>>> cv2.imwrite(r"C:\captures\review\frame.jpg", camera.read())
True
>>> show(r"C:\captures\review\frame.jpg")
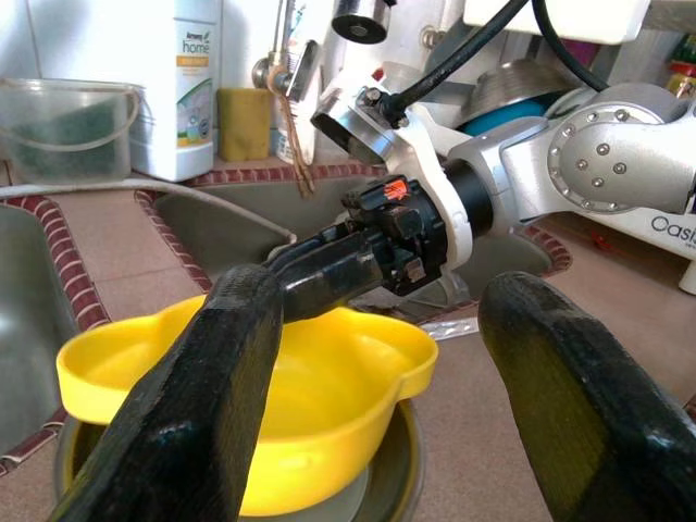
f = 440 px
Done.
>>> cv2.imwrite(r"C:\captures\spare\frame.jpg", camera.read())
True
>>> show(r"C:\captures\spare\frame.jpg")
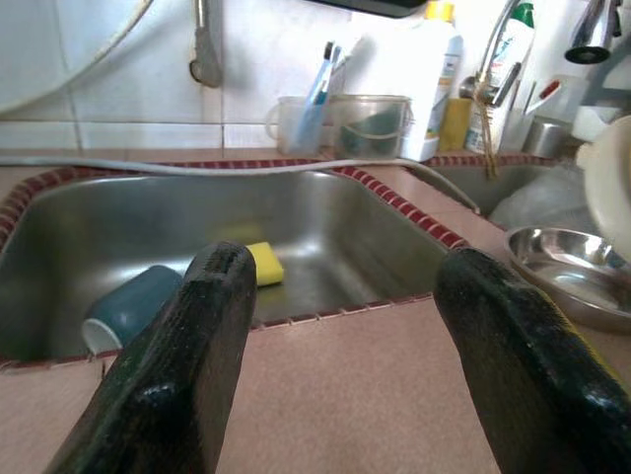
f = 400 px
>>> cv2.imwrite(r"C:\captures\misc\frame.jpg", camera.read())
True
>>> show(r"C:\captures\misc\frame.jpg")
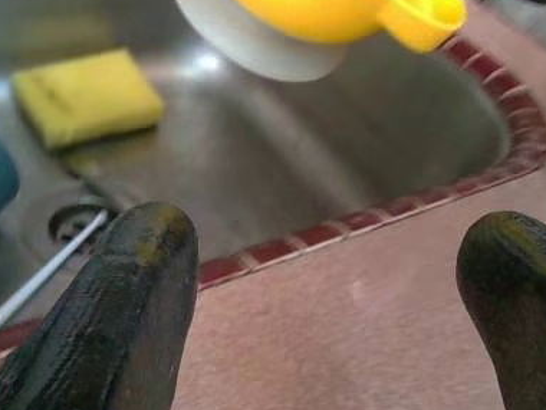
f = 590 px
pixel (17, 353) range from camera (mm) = 66
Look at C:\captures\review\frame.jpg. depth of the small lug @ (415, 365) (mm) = 187
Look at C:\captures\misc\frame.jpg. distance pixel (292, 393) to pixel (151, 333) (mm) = 87
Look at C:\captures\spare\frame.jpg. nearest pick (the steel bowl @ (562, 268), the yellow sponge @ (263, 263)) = steel bowl
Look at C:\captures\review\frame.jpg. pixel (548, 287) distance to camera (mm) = 91
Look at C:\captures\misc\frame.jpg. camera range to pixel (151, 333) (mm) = 73
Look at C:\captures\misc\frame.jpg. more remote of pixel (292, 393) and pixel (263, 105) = pixel (263, 105)
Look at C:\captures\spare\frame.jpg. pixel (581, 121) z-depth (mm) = 751
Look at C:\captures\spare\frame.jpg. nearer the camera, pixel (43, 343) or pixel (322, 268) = pixel (43, 343)
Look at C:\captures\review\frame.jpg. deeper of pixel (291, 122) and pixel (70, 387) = pixel (291, 122)
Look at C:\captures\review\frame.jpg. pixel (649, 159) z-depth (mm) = 198
